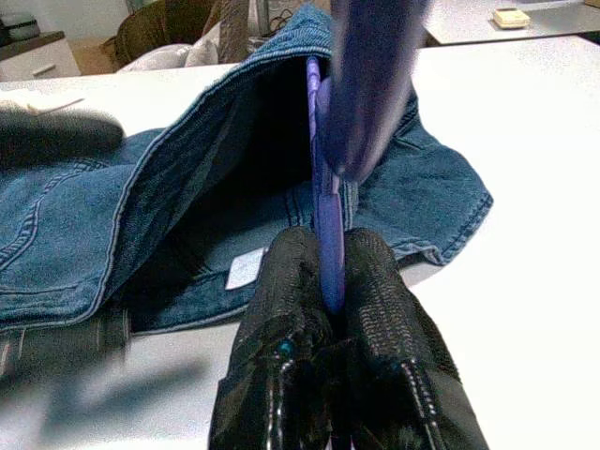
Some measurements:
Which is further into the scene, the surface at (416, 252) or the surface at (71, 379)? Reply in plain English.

When the surface at (416, 252) and the surface at (71, 379) are compared by camera distance, the farther is the surface at (416, 252).

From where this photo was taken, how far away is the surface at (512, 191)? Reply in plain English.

In this image, the depth of the surface at (512, 191) is roughly 292 mm.

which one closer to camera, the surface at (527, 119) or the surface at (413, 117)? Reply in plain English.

Of the surface at (527, 119) and the surface at (413, 117), the camera is closer to the surface at (413, 117).

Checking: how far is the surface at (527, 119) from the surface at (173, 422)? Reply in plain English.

The surface at (527, 119) and the surface at (173, 422) sit about 423 mm from each other.

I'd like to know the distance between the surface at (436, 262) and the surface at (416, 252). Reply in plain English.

The actual distance between the surface at (436, 262) and the surface at (416, 252) is close to 14 mm.

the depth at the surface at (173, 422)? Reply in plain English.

The camera is separated from the surface at (173, 422) by 171 mm.

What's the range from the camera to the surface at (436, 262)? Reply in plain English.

The distance from the camera to the surface at (436, 262) comes out to 236 mm.

